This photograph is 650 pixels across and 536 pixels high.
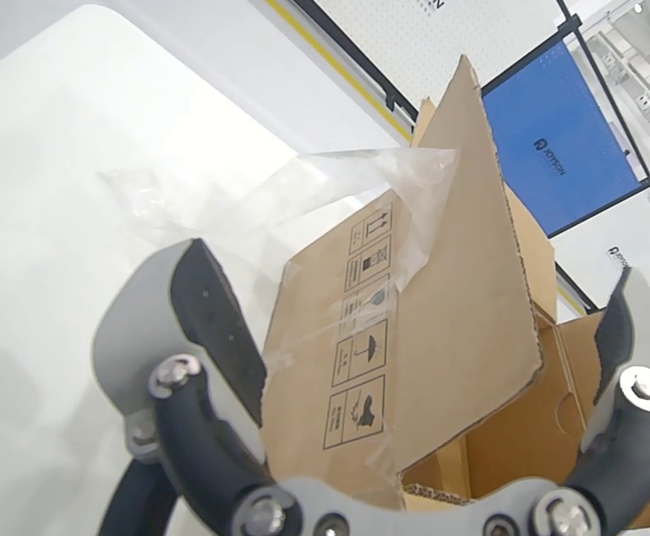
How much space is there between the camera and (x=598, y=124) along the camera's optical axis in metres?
2.250

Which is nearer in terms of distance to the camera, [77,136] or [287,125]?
[77,136]

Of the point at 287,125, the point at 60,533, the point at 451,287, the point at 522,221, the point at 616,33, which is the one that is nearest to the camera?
the point at 451,287

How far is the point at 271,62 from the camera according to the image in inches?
70.79

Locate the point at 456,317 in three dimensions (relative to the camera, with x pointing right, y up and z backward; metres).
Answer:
(0.056, -0.022, -0.168)

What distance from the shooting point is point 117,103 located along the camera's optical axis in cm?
39.0

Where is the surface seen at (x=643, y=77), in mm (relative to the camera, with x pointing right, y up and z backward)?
(4666, 2858, -4967)

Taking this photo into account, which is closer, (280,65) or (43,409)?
(43,409)

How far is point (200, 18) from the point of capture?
1.606 metres

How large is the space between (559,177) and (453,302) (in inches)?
118.00

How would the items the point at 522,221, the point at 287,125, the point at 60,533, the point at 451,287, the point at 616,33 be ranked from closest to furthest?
1. the point at 451,287
2. the point at 60,533
3. the point at 522,221
4. the point at 287,125
5. the point at 616,33

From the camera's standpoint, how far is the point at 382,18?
206.9 cm

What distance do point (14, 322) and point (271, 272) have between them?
0.199 m

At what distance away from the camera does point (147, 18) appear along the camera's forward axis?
141.2cm

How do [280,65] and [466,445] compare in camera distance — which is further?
[280,65]

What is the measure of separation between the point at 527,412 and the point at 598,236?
325.6cm

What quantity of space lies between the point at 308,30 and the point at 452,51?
0.808 meters

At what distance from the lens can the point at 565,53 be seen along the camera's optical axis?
78.93 inches

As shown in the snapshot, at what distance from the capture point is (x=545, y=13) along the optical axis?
1898 millimetres

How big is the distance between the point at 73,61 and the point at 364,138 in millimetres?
1823

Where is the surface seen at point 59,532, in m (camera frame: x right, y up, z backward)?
(-0.142, -0.142, -0.245)

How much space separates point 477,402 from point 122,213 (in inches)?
12.31

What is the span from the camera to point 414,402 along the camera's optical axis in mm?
189
